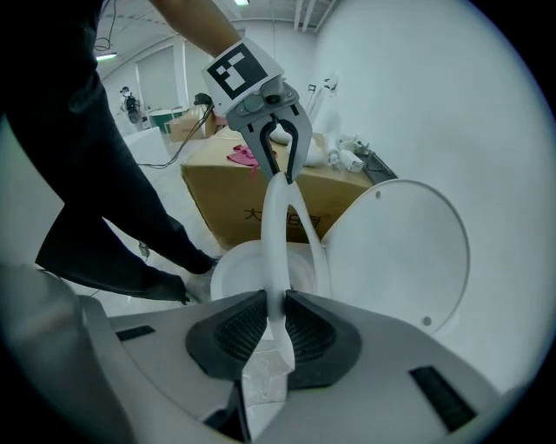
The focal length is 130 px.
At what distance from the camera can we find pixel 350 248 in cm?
34.1

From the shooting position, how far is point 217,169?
1.236 feet

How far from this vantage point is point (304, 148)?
6.70 inches

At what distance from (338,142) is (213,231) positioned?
80.4 cm

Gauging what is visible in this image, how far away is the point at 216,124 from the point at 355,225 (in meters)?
3.179

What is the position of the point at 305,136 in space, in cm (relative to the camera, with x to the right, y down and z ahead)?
(3.8, -12.0, 16.2)

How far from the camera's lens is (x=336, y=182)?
405 mm

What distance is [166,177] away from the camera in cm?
134.3

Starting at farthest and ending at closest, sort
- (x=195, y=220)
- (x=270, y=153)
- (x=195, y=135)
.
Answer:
(x=195, y=135) > (x=195, y=220) > (x=270, y=153)

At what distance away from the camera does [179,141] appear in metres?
2.101

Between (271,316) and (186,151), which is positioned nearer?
(271,316)

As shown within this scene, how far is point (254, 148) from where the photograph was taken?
0.179 m

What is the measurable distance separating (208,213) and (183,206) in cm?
81.3

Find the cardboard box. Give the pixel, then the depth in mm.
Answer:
(221, 186), 429 mm

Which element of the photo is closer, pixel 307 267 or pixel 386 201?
pixel 386 201

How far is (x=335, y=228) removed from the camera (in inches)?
16.25

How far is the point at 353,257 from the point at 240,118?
0.397 metres

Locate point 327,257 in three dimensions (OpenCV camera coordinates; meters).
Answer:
(0.177, 0.126, 0.444)
